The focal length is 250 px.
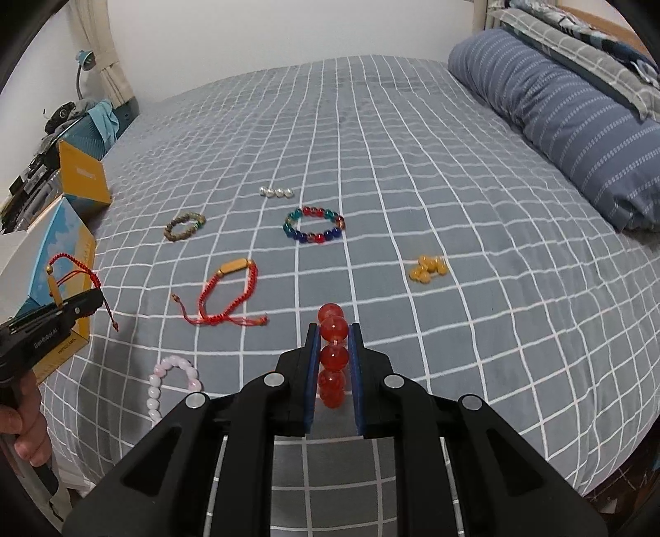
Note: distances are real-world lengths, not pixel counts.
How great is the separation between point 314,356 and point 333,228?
19.2cm

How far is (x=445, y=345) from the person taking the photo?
0.187 metres

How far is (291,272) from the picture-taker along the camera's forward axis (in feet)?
0.789

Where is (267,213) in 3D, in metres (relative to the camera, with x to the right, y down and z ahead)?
(-0.085, -0.069, 0.302)

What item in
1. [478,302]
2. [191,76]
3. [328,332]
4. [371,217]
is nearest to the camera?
[328,332]

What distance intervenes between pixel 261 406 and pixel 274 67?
3.962 feet

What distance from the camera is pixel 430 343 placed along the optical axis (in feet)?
0.626

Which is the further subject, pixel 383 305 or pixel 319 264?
pixel 319 264

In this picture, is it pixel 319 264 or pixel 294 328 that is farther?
pixel 319 264

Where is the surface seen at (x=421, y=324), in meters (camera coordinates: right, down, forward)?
(0.071, 0.046, 0.201)

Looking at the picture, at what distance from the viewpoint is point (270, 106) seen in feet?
1.995

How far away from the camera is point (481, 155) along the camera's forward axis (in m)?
0.373

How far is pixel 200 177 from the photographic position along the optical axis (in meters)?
0.391

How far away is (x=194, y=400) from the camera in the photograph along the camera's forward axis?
0.193ft

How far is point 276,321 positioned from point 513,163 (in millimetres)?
468

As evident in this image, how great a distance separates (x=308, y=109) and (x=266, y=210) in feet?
1.389

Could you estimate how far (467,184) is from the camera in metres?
0.311

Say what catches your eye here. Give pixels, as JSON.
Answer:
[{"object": "pink bead bracelet", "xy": [173, 380]}, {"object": "red bead bracelet", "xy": [332, 355]}]
